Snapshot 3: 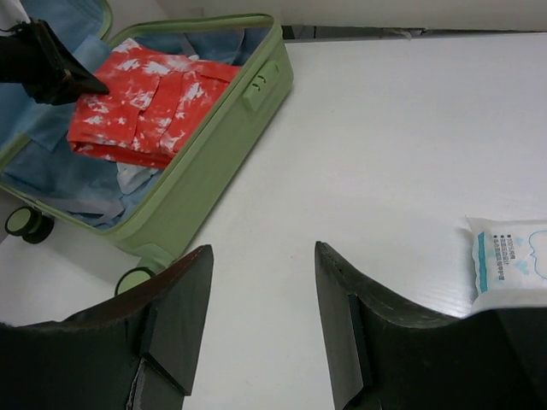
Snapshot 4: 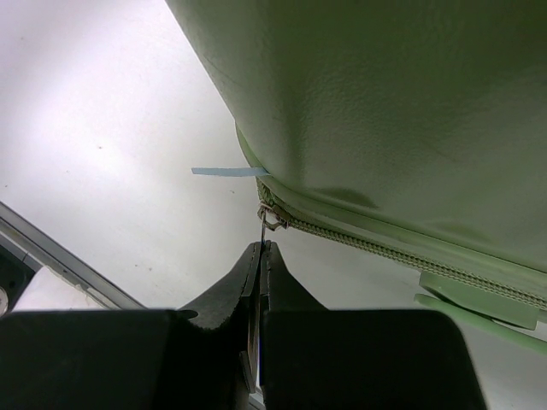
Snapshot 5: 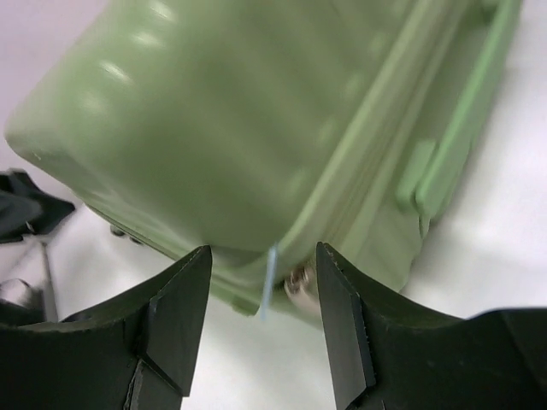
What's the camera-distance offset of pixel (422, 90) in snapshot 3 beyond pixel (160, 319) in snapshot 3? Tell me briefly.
16.0 inches more distance.
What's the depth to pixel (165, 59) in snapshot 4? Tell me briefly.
12.3 inches, roughly.
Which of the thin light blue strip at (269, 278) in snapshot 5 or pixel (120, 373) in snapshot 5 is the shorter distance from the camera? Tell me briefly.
Pixel (120, 373) in snapshot 5.
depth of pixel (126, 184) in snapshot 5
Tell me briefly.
Around 4.9 inches.
